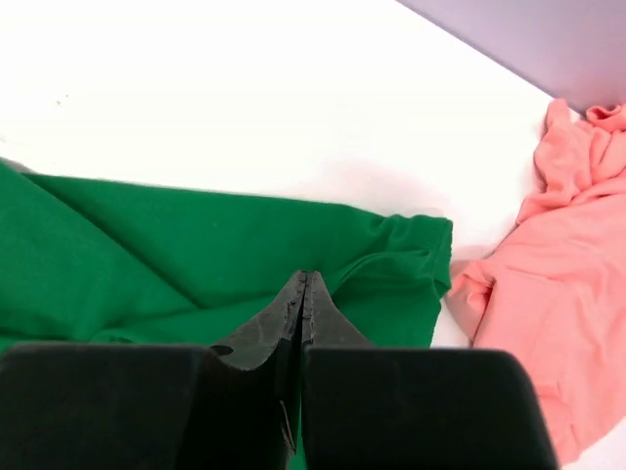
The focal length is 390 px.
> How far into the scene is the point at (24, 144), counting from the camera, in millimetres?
The depth is 180 millimetres.
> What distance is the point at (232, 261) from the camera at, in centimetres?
It's roughly 21.2 centimetres from the lens.
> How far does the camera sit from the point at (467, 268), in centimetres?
25.9 centimetres, roughly.
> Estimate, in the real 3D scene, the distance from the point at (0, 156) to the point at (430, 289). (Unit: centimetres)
Around 23.3 centimetres, point to point.
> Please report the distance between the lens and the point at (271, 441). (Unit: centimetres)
6.4 centimetres or so.
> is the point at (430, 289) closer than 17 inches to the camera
Yes
